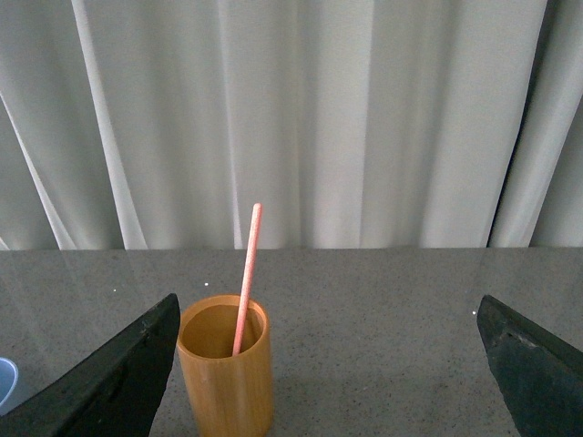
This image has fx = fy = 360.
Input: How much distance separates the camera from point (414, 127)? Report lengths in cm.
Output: Roughly 55.7 centimeters.
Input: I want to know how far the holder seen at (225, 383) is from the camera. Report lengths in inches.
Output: Roughly 11.5 inches.
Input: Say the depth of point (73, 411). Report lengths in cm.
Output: Roughly 6.2 centimeters.
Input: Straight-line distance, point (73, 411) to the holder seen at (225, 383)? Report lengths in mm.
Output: Roughly 251 millimeters.
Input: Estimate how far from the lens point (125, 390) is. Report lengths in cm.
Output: Roughly 7.5 centimeters.
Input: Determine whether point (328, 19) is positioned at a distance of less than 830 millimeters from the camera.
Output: Yes.
